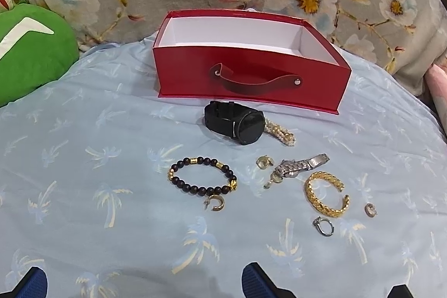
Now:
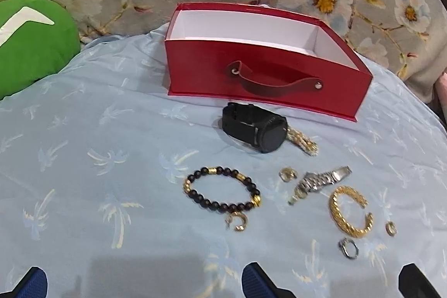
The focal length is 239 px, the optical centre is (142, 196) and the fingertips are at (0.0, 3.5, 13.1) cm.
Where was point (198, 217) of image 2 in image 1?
[180, 200]
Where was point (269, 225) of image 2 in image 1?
[245, 206]
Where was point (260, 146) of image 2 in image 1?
[238, 138]
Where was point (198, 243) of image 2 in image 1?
[180, 222]
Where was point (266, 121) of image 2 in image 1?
[242, 116]
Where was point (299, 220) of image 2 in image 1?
[274, 201]
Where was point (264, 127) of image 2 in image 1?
[241, 120]
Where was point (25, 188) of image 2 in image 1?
[29, 182]
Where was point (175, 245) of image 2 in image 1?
[159, 224]
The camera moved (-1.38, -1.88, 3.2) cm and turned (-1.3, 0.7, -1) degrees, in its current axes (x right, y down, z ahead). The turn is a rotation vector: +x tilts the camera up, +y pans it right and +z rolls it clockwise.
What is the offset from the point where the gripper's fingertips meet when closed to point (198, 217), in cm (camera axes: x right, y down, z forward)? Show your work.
Same point in image 1: (180, 200)
Lens distortion: small
Without the rotation = (180, 200) rotated by (1.3, -0.7, 1) degrees = (177, 195)
Shift in y = 195 - 217 = -22 px
Pixels from centre = 195 - 196 = -1 px
Depth = (focal length * move down - pixels from centre * move ahead) / shift = (239 * (-1.88) - (-1) * 3.2) / (-22) = (-449.32 - (-3.2)) / (-22) = -446.12 / (-22) = 20.3 cm
Right of the camera = (x - centre x) * depth / focal length = (198 - 142) * 20.3 / 239 = 4.8 cm
Down from the camera = (y - centre y) * depth / focal length = (217 - 196) * 20.3 / 239 = 1.8 cm
From the fingertips = (right, down, depth) - fingertips = (4.8, 1.8, 20.3) - (0.0, 3.5, 13.1) = (4.8, -1.7, 7.2) cm
Between the fingers? no
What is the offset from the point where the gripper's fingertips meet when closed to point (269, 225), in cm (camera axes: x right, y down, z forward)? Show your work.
Same point in image 1: (245, 206)
Lens distortion: too large to triangulate
Depth by eye: about 18.7 cm
Right of the camera: about 11.1 cm
Down from the camera: about 2.5 cm
From the fingertips = (right, down, depth) - fingertips = (11.1, 2.5, 18.7) - (0.0, 3.5, 13.1) = (11.1, -1.0, 5.6) cm
Between the fingers? no
